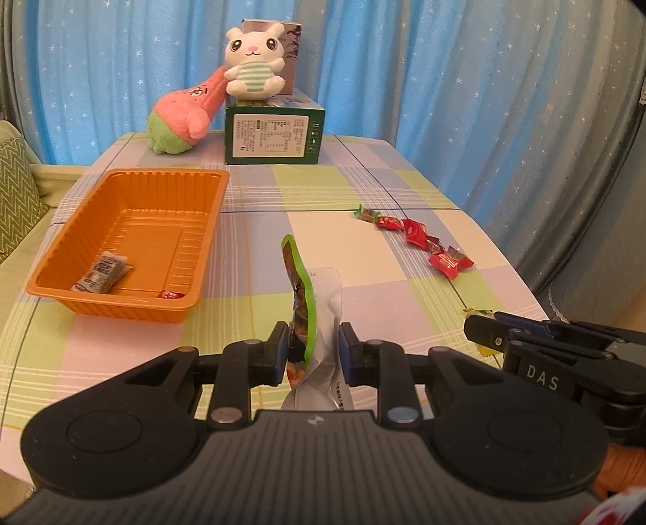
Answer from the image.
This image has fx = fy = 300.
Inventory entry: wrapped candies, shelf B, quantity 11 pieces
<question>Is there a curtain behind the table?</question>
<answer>Yes, a curtain hangs behind the table.</answer>
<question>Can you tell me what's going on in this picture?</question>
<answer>A black gripper holds a snack-like packet above a table with a pastel plaid cloth, where there are an orange tray, small wrapped items, plush toys and boxes.</answer>
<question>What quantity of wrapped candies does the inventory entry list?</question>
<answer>The entry lists 11 pieces.</answer>
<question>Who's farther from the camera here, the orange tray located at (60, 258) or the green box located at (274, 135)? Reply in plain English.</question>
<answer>I think the green box.</answer>
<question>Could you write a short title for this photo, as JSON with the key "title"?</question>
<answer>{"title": "Gripper Holding a Packet at a Plaid-Covered Table"}</answer>
